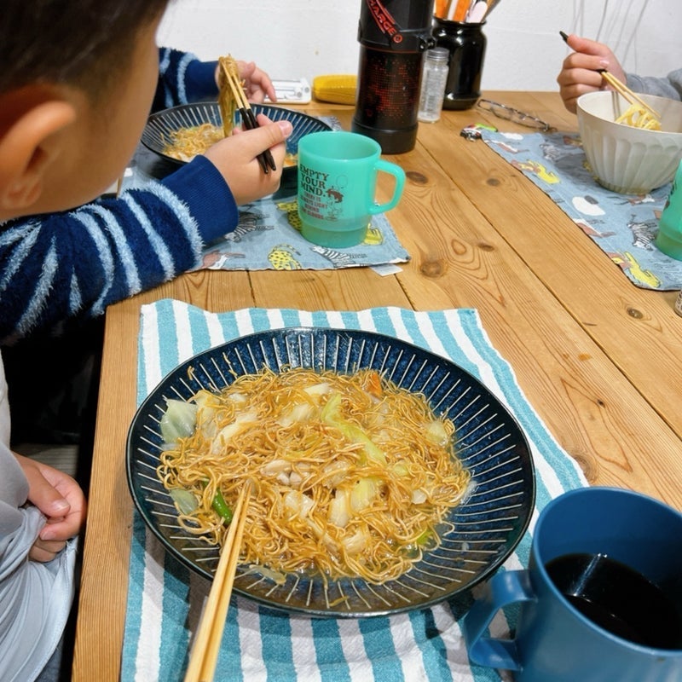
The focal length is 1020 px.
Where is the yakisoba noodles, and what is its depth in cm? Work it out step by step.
Position in the image: (319, 473)
Endpoints: (163, 453), (465, 491)
Apparent size = sqrt((465 - 163)^2 + (491 - 453)^2) = 304 px
True size ≈ 19.5 cm
Distance = focal length * true size / apparent size = 1020 * 19.5 / 304 = 65.4 cm
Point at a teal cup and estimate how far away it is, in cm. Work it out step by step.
Position in the image: (341, 187)
Endpoints: (332, 247), (348, 132)
Apparent size = sqrt((348 - 332)^2 + (247 - 132)^2) = 116 px
True size ≈ 10.1 cm
Distance = focal length * true size / apparent size = 1020 * 10.1 / 116 = 88.8 cm
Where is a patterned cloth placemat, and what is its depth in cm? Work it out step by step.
Position in the image: (284, 234)
Endpoints: (123, 185), (407, 259)
Apparent size = sqrt((407 - 123)^2 + (259 - 185)^2) = 293 px
True size ≈ 26.0 cm
Distance = focal length * true size / apparent size = 1020 * 26.0 / 293 = 90.5 cm
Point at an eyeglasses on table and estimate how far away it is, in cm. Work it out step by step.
Position in the image: (514, 115)
Endpoints: (478, 101), (555, 130)
Apparent size = sqrt((555 - 478)^2 + (130 - 101)^2) = 82 px
True size ≈ 9.9 cm
Distance = focal length * true size / apparent size = 1020 * 9.9 / 82 = 123.1 cm
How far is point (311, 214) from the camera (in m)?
0.897
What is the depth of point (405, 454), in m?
0.676
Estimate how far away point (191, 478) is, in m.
0.644
